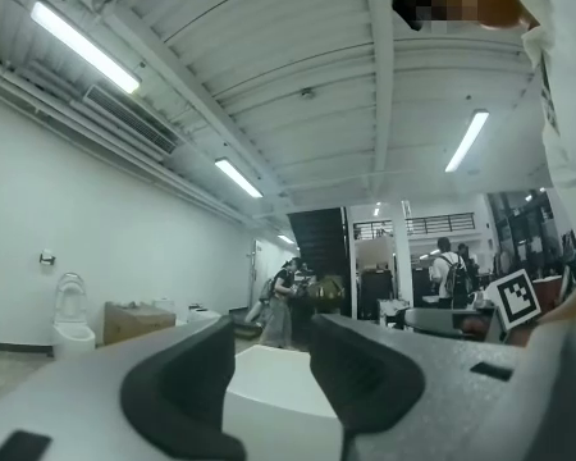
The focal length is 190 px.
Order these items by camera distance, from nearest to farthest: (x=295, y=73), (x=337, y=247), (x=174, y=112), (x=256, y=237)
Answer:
(x=295, y=73) < (x=174, y=112) < (x=337, y=247) < (x=256, y=237)

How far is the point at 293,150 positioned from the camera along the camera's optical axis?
2.67 meters

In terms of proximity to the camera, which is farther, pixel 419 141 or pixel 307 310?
pixel 307 310

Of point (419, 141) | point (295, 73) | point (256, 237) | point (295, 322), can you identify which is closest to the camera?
point (295, 73)

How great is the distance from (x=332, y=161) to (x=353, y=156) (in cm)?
34.3

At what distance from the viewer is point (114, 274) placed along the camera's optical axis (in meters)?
2.04

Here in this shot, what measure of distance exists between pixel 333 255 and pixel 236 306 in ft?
9.10

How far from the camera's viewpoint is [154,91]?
1.50 meters

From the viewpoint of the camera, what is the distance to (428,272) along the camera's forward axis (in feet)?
10.64

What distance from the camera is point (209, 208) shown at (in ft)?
12.56

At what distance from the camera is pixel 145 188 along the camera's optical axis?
254.1cm

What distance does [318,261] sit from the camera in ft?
15.91

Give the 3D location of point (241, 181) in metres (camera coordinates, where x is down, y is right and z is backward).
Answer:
(-0.736, -0.691, -2.770)

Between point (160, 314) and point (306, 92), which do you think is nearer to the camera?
point (306, 92)

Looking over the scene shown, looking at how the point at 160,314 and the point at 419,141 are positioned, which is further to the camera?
the point at 419,141

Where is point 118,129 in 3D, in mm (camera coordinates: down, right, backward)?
(-1165, -1949, -1612)

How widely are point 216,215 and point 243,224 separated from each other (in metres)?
1.11

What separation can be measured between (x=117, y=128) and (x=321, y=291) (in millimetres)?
3968

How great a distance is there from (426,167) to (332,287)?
270.3 cm

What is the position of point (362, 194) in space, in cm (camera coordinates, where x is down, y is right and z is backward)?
(-75.7, 157.2, -390.6)

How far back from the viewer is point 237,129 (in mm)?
2150

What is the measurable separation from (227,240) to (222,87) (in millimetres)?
3454

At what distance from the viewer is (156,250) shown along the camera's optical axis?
273.1 centimetres
